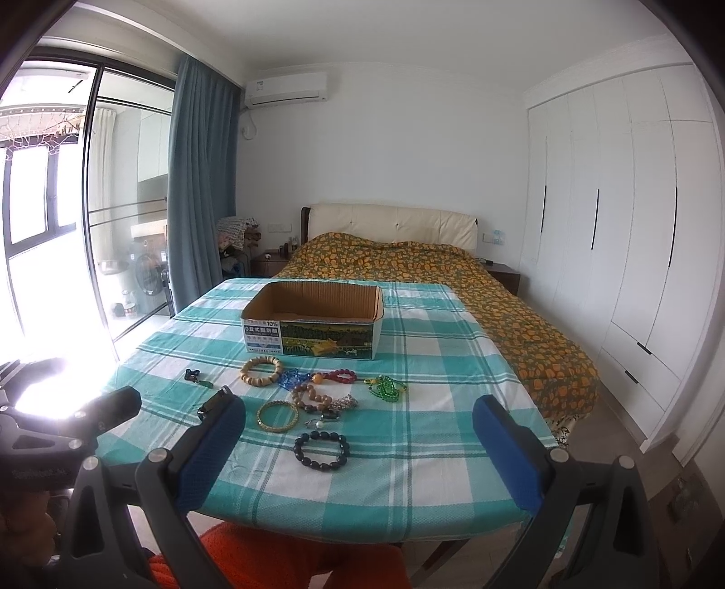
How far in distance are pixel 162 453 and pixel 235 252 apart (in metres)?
2.691

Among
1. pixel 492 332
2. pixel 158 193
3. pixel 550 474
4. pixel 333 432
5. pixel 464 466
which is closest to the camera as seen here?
pixel 550 474

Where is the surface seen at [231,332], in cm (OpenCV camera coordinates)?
(-31.1, 4.8, 64.1)

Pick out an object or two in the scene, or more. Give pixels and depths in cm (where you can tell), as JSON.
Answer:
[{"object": "gold bangle", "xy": [277, 415]}, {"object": "small black charm", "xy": [191, 374], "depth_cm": 46.3}, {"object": "open cardboard box", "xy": [313, 324], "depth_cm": 52.6}, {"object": "black bead bracelet", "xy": [321, 449]}, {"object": "wooden bead bracelet", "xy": [262, 371]}]

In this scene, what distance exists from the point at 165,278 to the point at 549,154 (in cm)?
367.3

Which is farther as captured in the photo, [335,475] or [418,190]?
[418,190]

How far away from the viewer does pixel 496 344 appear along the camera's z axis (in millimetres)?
1166

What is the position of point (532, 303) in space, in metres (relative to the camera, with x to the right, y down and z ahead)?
(1.820, -0.103, 2.481)

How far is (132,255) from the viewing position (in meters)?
2.145

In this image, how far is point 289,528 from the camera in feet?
0.781

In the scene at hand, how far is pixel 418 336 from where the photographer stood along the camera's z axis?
0.647 metres

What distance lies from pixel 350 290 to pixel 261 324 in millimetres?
253

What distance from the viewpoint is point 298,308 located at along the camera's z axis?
72.8 cm

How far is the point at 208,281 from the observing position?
2002 mm

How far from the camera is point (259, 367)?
51.6 cm

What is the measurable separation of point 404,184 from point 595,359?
2.328 meters

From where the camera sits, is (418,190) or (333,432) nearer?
(333,432)

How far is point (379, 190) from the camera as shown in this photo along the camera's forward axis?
256.2 centimetres
